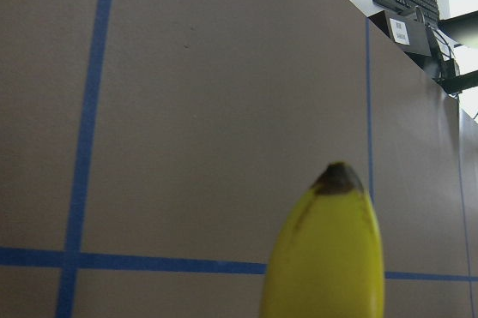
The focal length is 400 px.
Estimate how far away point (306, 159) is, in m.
0.461
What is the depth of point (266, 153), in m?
0.411
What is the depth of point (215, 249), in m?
0.343
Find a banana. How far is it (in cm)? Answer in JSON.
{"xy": [321, 307], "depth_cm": 12.3}
